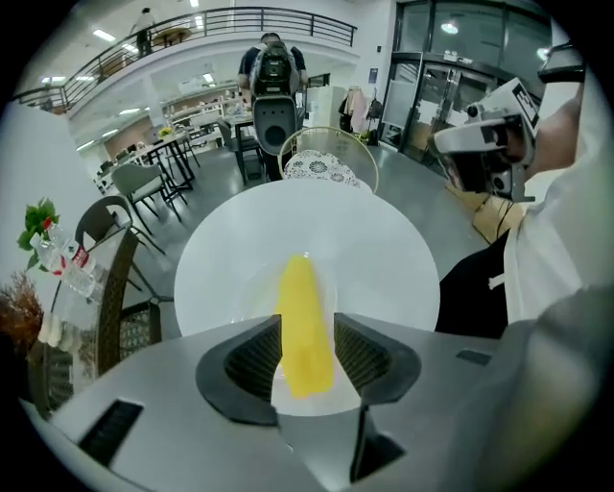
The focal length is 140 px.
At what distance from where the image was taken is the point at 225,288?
0.21 meters

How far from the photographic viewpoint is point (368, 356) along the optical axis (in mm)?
70

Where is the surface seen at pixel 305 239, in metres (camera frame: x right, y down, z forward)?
(-0.007, -0.010, 0.274)

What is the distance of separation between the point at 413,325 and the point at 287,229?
0.908ft

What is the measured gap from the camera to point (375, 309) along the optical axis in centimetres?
18.5

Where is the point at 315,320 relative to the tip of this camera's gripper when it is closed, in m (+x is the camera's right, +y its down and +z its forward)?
(-0.002, 0.029, 0.037)

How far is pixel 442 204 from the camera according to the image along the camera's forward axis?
1747 millimetres

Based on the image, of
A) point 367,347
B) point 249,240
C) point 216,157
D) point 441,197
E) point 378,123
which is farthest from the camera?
point 378,123

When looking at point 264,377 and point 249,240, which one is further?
point 249,240

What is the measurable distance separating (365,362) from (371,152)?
12.607 feet

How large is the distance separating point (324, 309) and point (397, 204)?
1914mm

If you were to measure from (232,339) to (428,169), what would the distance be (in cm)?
427.2

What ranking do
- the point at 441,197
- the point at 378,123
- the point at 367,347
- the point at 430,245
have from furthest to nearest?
the point at 378,123 > the point at 441,197 > the point at 430,245 > the point at 367,347

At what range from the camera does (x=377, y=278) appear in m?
0.22

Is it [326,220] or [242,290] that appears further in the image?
[326,220]

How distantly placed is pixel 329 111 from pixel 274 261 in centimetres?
528.1

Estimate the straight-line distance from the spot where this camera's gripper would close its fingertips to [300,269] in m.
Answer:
0.08

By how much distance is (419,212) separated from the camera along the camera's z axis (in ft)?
5.13

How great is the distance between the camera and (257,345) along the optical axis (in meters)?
0.08

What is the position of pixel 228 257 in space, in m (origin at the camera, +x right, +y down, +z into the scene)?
(-0.146, 0.022, 0.242)

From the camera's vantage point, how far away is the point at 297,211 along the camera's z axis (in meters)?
0.33

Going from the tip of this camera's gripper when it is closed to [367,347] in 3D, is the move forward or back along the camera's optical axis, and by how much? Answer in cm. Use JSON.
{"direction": "back", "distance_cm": 3.9}

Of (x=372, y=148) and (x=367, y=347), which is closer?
(x=367, y=347)

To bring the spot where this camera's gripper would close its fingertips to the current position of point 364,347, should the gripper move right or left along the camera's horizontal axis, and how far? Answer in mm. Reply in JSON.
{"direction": "right", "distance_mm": 25}

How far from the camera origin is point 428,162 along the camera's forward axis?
270.4cm

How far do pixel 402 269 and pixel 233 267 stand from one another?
29.4 cm

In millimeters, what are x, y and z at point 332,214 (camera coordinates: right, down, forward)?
(53, -70, 327)
